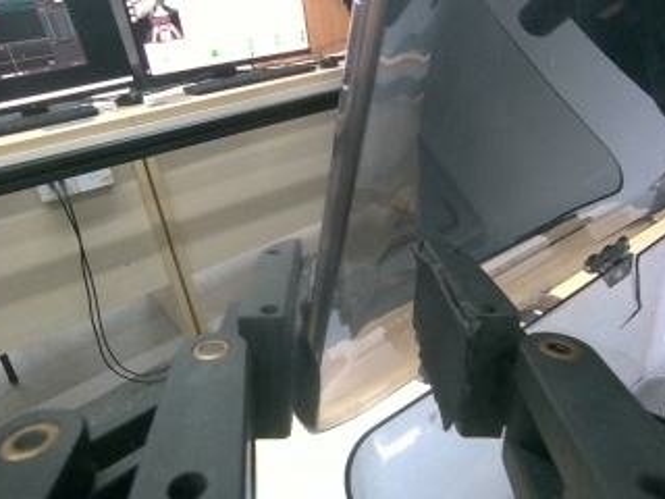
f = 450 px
1. What's the length of the vector from point [163, 102] to the spot located at [499, 125]? Measure in inches. Use a full sentence.
The straight-line distance between point [163, 102] and the spot located at [499, 125] is 51 inches.
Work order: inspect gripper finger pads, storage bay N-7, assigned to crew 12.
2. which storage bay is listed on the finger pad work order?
The work order lists storage bay N-7.
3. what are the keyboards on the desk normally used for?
Typing into a computer
4. Estimate the extra distance from the camera to point [34, 267] compared with the spot located at [499, 125]. Measure in inches. Use a full sentence.
With the spot located at [499, 125] set to zero depth, point [34, 267] sits at 38 inches.
5. Need depth of point [138, 148] from the camera. Measure in inches. Use a full sentence.
Along the camera's viewing axis, point [138, 148] is 32 inches out.
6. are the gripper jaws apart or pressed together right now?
The jaws are apart, with a gap between them.
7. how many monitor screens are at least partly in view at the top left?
Two
